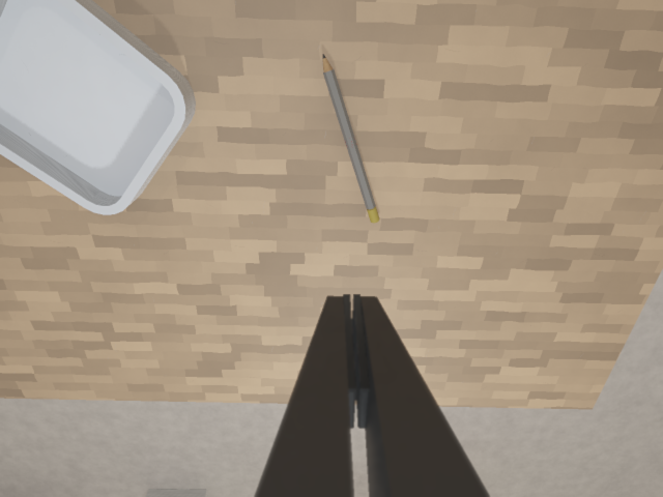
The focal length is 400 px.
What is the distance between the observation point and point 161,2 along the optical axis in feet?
0.918

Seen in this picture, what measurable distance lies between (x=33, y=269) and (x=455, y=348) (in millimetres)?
429

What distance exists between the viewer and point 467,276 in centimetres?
38.9

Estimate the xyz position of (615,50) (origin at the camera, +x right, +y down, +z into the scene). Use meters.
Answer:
(0.208, -0.145, 0.294)

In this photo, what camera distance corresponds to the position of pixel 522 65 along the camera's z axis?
29.9cm

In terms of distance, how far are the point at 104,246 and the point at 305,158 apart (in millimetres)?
206

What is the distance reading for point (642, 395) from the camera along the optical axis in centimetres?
180.9

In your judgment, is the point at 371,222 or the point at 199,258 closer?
the point at 371,222

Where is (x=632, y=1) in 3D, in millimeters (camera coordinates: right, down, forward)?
(209, -171, 280)

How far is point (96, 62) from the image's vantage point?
0.295 m

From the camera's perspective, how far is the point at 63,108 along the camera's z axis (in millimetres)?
311

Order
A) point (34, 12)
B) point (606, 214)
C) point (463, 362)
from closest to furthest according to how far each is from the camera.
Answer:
point (34, 12) → point (606, 214) → point (463, 362)

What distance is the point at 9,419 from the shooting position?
6.191 feet

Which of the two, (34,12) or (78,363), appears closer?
(34,12)

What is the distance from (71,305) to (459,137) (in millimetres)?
401

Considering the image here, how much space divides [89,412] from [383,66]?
7.023ft

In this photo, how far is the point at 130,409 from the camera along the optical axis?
185.3 centimetres
